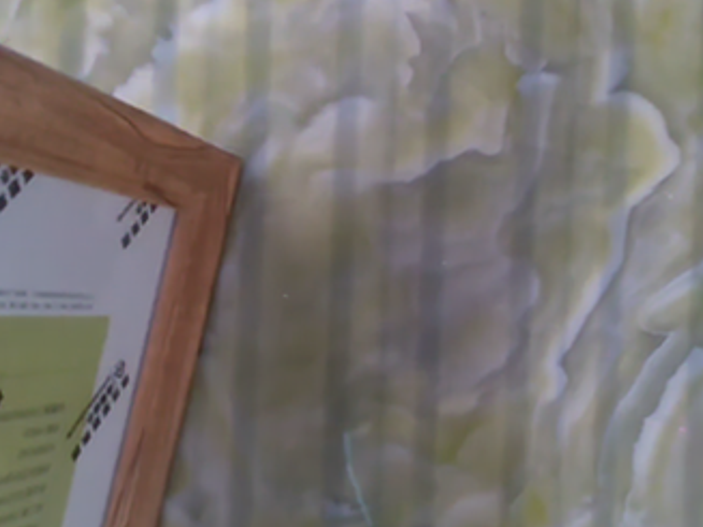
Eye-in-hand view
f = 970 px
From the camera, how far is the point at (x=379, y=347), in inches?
Around 16.9 inches.
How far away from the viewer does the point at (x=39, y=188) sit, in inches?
Around 12.1 inches.
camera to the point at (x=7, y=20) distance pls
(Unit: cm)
Around 43.8 centimetres.
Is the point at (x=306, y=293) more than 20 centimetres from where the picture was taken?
Yes.
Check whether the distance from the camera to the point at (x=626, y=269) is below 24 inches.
Yes.
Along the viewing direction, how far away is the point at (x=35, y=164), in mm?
Around 301 millimetres.
